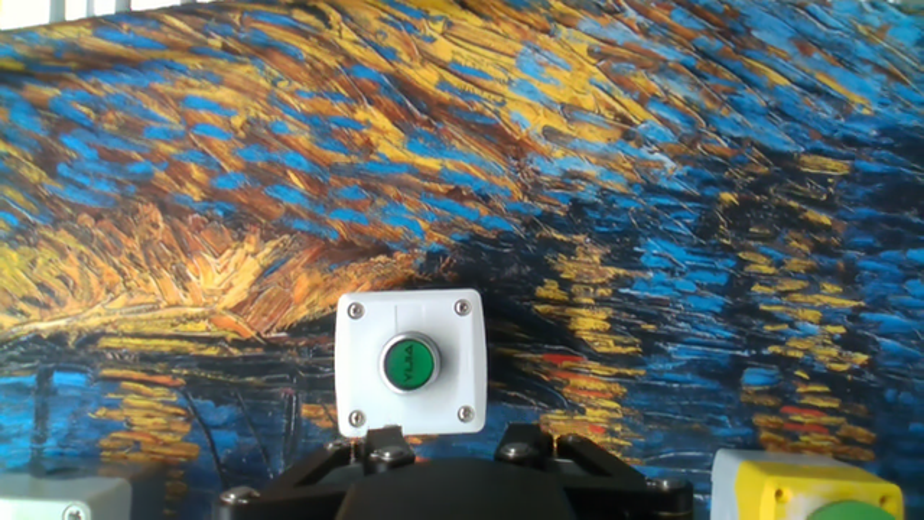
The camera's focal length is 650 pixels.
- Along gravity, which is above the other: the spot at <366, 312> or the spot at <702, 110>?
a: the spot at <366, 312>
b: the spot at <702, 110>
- a: the spot at <366, 312>
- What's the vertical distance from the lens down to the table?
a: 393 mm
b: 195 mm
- a: 393 mm
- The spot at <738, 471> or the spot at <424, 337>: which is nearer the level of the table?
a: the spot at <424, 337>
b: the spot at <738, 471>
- b: the spot at <738, 471>
